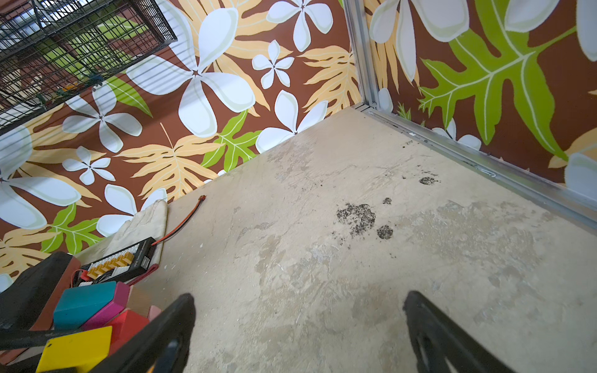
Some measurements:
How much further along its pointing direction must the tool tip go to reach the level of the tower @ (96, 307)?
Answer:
Approx. 7.9 cm
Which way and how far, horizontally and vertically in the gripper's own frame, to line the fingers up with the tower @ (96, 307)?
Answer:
Left: 20.3 cm, down: 11.2 cm
